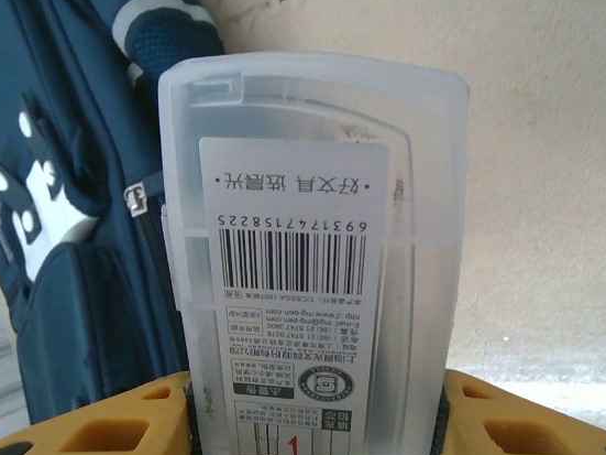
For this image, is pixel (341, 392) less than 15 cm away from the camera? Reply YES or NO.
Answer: YES.
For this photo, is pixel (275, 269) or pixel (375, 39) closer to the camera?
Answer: Pixel (275, 269).
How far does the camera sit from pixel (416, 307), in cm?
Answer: 6.9 cm.
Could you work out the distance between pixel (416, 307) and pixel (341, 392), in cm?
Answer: 2.0 cm.
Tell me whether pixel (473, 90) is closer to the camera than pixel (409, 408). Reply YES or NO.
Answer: NO.
